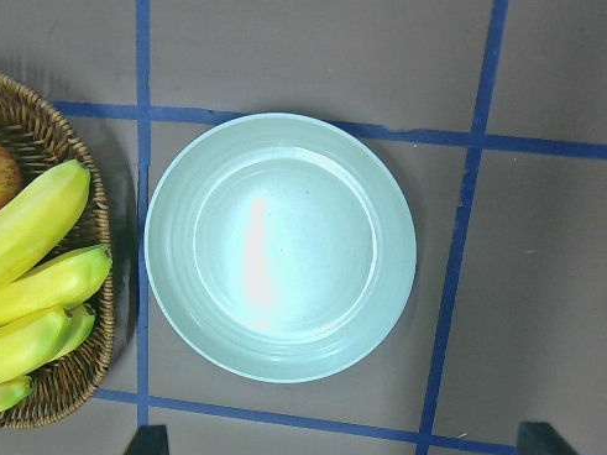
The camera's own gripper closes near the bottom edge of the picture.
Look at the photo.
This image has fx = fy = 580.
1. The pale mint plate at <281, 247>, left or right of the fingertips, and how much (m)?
left by 0.032 m
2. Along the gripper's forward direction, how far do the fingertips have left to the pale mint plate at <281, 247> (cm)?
~27.9 cm
